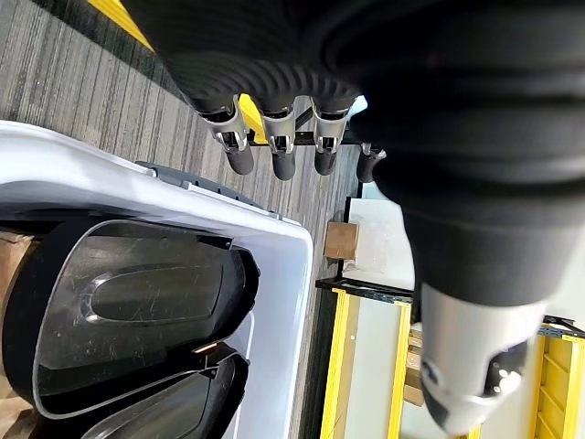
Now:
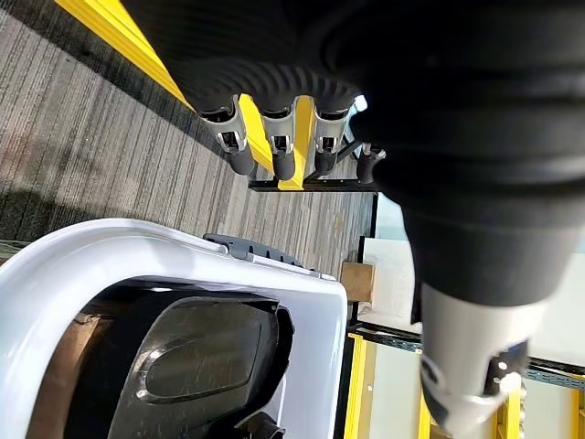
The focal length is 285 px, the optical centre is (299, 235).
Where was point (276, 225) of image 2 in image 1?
[256, 181]
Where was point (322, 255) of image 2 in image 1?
[306, 214]
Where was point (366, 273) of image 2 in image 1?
[351, 232]
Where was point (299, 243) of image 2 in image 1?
[282, 201]
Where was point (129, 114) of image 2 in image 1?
[83, 55]
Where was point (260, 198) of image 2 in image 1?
hidden
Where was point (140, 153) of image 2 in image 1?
[99, 99]
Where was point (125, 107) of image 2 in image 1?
[78, 47]
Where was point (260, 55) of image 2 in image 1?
on the gripper
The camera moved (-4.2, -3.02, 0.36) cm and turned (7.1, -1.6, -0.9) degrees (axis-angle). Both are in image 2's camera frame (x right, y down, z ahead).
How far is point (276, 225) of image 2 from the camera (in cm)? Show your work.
Match in image 1: (256, 181)
Lens distortion: small
With the camera's turn undone = (256, 181) rotated by (-7.1, 1.6, 0.9) degrees = (265, 216)
Parallax in x = 265 - 276 = -11 px
Pixels from centre = 265 - 299 = -34 px
Depth = (focal length * move right - pixels from centre * move ahead) / parallax = (285 * (-4.2) - (-34) * 0.36) / (-11) = (-1197 - (-12.24)) / (-11) = -1184.76 / (-11) = 107.7 cm
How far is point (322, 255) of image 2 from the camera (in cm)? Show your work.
Match in image 1: (306, 214)
Lens distortion: small
With the camera's turn undone = (306, 214) rotated by (-7.1, 1.6, 0.9) degrees = (314, 250)
Parallax in x = 314 - 322 = -8 px, too small to triangulate
Depth by eye ~ 147.9 cm
